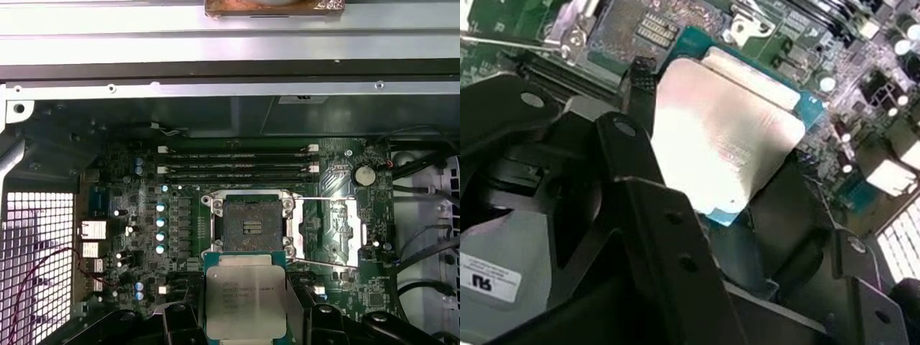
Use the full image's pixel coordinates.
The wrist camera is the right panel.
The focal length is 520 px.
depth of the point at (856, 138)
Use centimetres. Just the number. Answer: 30.7
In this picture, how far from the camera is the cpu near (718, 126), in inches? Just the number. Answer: 5.7
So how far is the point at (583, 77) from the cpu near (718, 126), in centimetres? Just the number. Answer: 15.7
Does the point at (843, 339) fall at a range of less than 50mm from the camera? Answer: No
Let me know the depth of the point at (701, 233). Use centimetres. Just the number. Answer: 8.6
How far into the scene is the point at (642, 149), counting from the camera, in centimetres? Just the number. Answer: 10.4
